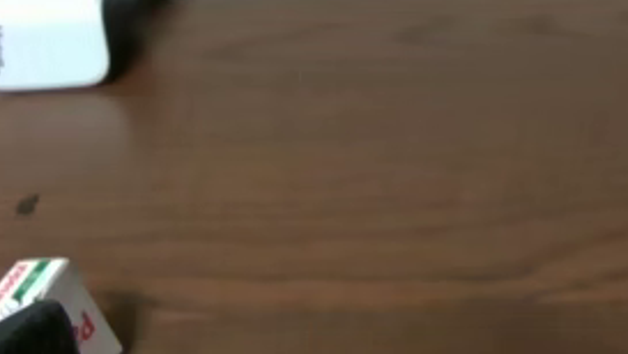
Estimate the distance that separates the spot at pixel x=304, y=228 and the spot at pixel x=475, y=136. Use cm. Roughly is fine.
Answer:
12
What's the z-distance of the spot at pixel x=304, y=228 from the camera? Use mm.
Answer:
374
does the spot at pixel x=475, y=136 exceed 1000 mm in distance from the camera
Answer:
No.
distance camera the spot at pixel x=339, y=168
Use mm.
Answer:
411
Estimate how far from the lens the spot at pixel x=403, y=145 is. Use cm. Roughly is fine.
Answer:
42
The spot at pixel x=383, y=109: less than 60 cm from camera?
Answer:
Yes.
